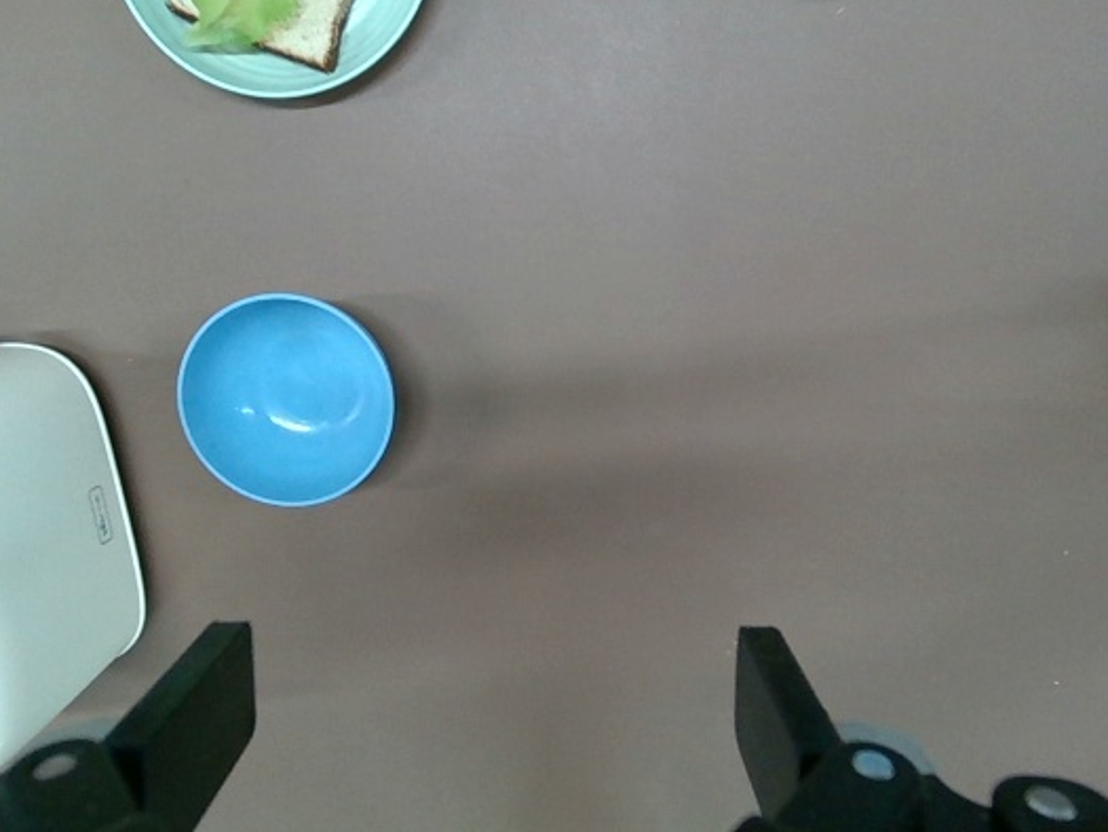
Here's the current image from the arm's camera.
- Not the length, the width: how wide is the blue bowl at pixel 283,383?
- Probably around 13.3 cm.
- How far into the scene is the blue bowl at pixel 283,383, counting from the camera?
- 54.4 cm from the camera.
